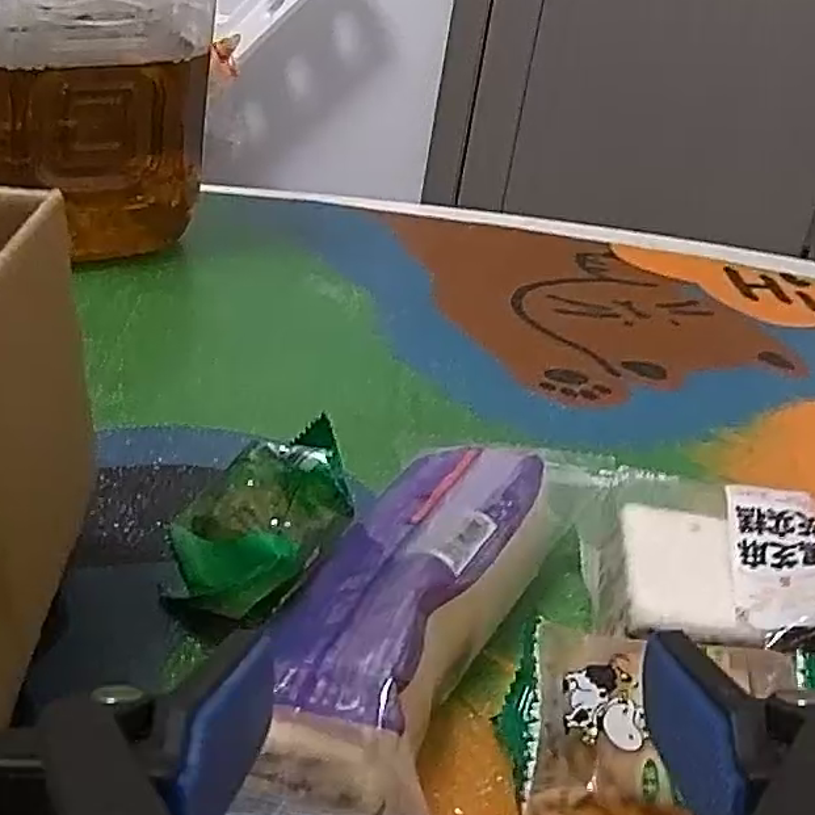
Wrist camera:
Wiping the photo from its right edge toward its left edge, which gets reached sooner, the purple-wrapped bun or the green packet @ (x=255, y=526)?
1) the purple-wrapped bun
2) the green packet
1)
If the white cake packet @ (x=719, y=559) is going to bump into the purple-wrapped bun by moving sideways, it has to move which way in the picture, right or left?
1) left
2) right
1)
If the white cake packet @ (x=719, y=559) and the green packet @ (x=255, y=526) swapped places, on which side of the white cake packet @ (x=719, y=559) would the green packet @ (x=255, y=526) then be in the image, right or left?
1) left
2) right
2)
